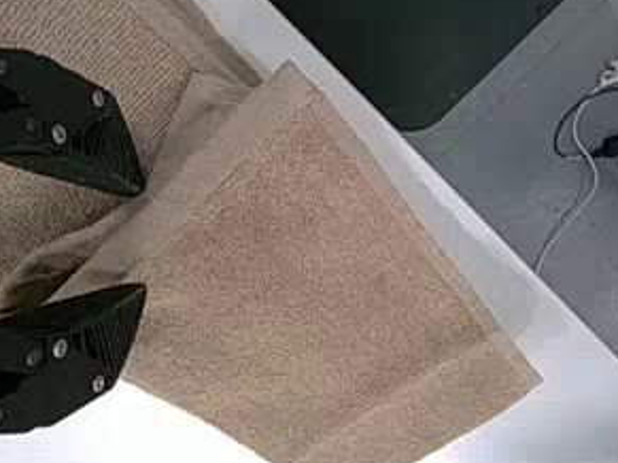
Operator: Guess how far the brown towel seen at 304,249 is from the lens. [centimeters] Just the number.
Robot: 23.0
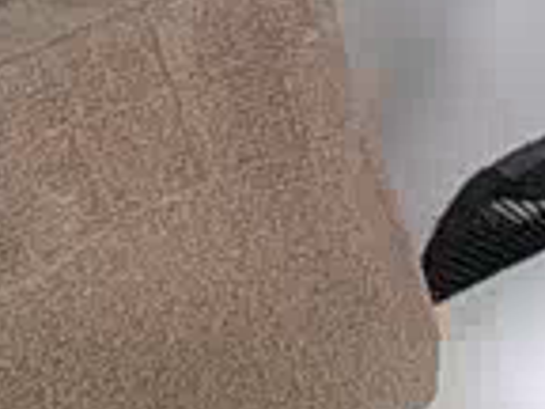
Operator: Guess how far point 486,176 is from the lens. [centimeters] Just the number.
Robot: 28.8
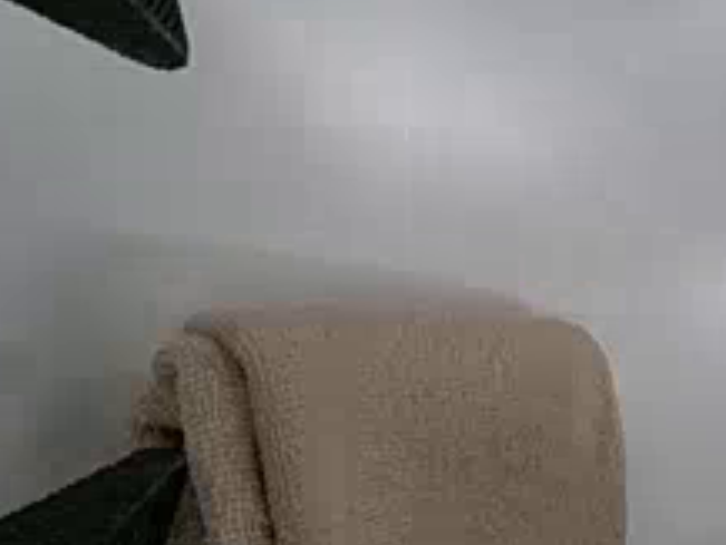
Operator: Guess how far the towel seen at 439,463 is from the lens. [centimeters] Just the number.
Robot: 24.6
